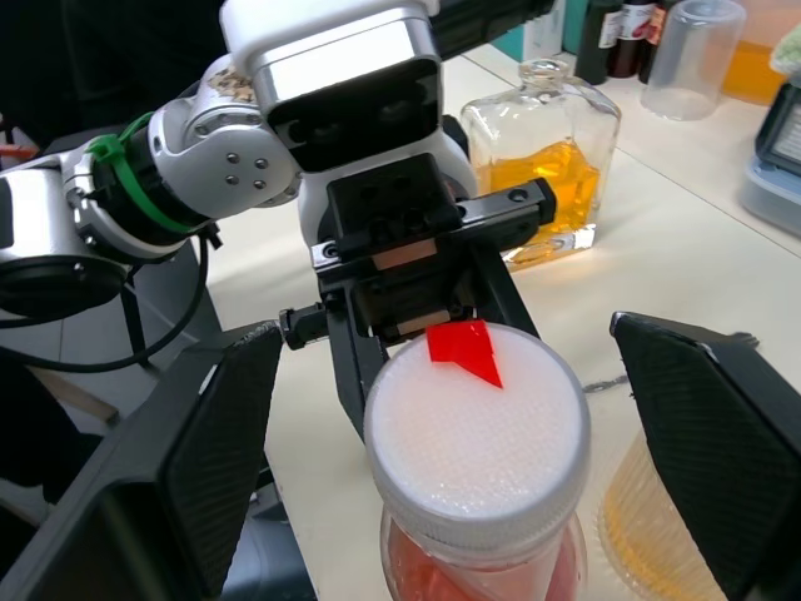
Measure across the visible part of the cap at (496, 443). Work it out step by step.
Actual span ≈ 3.5 cm
Edges: (366, 443), (588, 443)
Span in pixels = 588 - 366 = 222 px
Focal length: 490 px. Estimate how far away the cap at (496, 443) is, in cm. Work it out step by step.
Depth = focal length × actual span / span in pixels = 490 × 3.5 / 222 = 7.7 cm
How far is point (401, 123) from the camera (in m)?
0.124
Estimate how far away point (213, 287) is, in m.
0.390
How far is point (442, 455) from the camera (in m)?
0.078
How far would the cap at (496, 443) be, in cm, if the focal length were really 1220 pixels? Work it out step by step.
Depth = focal length × actual span / span in pixels = 1220 × 3.5 / 222 = 19.2 cm
